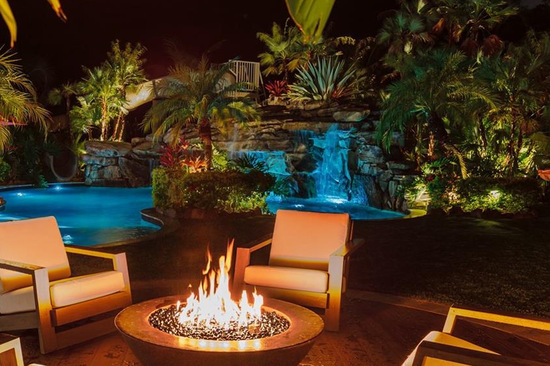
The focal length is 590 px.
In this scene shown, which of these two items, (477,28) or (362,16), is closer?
(477,28)

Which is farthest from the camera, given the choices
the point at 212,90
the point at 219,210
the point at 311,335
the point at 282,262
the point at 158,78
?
the point at 158,78

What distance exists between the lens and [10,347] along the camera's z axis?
2.79m

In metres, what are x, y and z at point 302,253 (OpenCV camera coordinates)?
(0.24, 0.66, 5.54)

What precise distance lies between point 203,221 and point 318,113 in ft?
24.3

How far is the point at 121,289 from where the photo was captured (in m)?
4.67

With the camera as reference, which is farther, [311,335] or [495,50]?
[495,50]

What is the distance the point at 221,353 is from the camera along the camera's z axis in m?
3.13

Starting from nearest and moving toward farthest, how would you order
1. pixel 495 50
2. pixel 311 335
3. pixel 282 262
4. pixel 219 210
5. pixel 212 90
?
pixel 311 335, pixel 282 262, pixel 219 210, pixel 212 90, pixel 495 50

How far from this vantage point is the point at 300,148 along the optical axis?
56.6 feet

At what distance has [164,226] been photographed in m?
10.9

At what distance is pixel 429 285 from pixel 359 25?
78.0 feet

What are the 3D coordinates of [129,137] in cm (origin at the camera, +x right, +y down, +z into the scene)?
(-596, -189, 2359)

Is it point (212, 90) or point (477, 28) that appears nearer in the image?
point (212, 90)

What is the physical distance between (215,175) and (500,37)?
618 inches

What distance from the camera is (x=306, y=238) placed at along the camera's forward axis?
18.3 ft

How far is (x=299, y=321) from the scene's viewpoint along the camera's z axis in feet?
12.4

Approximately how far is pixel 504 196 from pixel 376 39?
11270 mm

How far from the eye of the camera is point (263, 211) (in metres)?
12.5

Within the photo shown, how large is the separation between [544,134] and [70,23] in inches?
806

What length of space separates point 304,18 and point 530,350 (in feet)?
10.4

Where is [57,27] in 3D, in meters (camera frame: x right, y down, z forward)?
(-9.42, -6.76, 24.63)

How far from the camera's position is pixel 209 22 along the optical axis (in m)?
28.6
